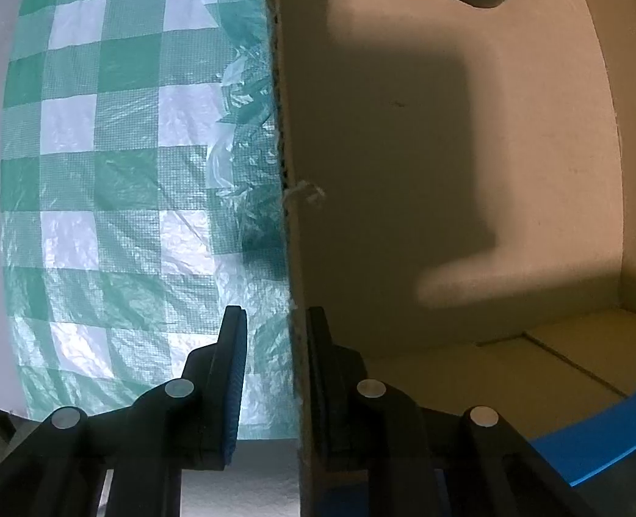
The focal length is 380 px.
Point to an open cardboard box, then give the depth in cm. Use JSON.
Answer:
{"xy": [455, 174], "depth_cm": 17.3}

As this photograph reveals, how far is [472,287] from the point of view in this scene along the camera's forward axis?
0.599ft

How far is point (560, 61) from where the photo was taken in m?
0.17

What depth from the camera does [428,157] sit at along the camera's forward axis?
170 mm

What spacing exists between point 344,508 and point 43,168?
0.20m

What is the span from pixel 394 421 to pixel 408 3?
7.34 inches

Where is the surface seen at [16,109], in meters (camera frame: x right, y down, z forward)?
(-0.164, -0.079, 0.143)

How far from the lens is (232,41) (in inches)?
6.00

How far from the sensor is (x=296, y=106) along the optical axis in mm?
160

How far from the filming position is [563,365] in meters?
0.15

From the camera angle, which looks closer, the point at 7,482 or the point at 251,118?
the point at 7,482

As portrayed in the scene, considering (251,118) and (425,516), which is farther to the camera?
(251,118)

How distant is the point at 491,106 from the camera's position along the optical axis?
170mm

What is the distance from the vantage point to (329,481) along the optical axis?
8.6 cm

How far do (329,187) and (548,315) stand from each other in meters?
0.15

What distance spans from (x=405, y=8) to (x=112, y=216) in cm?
18.2

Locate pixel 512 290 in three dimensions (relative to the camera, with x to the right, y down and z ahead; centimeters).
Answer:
(10.7, 2.0, 18.6)
